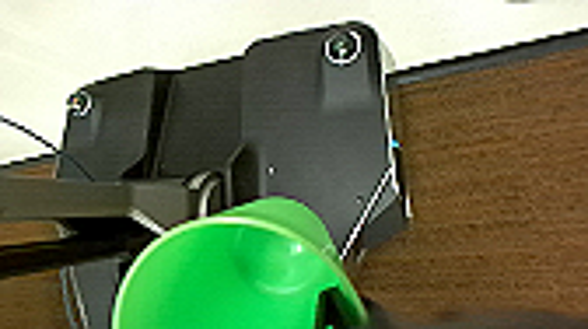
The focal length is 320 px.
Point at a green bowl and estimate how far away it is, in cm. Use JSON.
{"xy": [232, 271], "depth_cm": 17.7}
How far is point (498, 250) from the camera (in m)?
0.626
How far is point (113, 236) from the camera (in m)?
0.344
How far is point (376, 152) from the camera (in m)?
0.431
